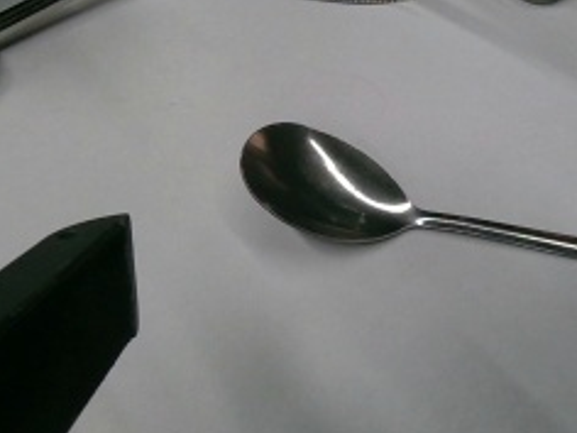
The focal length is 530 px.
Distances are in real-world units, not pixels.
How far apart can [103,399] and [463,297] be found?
0.092 meters

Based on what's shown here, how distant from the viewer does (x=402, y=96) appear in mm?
179

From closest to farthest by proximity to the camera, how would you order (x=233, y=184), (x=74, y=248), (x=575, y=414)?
(x=74, y=248), (x=575, y=414), (x=233, y=184)

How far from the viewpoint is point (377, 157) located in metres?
0.165

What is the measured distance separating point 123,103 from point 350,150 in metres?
0.098

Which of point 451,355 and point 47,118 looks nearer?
point 451,355

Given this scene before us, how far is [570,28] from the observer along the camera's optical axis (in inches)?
7.24

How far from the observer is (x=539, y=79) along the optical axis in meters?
0.171

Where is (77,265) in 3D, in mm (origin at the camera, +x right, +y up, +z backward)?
(-29, -7, -75)

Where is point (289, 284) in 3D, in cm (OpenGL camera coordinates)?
(0.1, -1.8, -14.4)

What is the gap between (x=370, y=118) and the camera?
17.5 cm

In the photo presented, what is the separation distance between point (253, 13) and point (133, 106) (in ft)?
0.219

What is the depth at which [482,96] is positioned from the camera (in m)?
0.171

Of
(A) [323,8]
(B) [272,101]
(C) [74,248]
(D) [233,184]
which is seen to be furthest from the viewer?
(A) [323,8]

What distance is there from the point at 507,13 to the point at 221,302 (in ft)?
0.501

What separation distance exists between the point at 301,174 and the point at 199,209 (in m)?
0.038

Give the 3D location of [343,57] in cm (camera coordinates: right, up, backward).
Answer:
(2.1, 6.0, -19.7)

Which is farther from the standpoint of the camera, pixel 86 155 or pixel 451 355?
pixel 86 155

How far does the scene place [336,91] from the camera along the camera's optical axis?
0.613 ft

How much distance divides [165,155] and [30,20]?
13.0 cm

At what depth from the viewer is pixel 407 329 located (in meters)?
0.130

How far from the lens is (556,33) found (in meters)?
0.184

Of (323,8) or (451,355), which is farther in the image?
(323,8)
